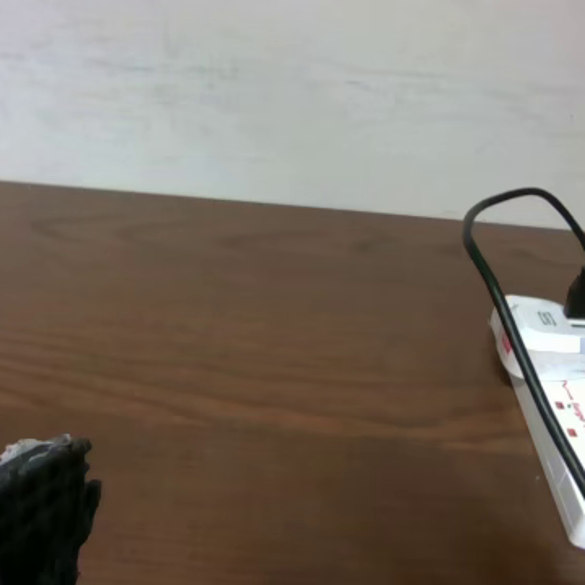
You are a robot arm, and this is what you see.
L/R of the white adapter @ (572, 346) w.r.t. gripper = right
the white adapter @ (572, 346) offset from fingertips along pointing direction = 0.240 m
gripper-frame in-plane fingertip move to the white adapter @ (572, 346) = right: 0.159 m; down: 0.113 m
